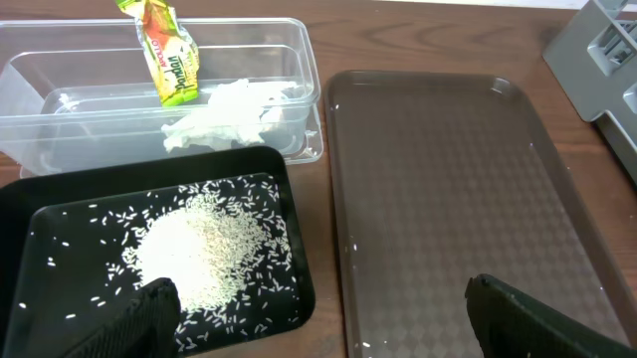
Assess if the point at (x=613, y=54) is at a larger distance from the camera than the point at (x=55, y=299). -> Yes.
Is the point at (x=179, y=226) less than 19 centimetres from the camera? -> No.
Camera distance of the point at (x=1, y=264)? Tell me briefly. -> 28.3 centimetres from the camera.
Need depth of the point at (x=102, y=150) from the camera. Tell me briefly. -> Approximately 32.3 centimetres.
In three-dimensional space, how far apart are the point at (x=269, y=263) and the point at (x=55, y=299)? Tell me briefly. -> I'd say 19.2 centimetres.
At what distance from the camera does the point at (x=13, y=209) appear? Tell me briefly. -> Roughly 30.5 centimetres from the viewpoint.
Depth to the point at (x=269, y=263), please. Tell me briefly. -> 32.5 centimetres, roughly.
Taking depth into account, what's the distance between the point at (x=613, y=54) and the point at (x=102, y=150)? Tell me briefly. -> Around 64.5 centimetres, point to point.
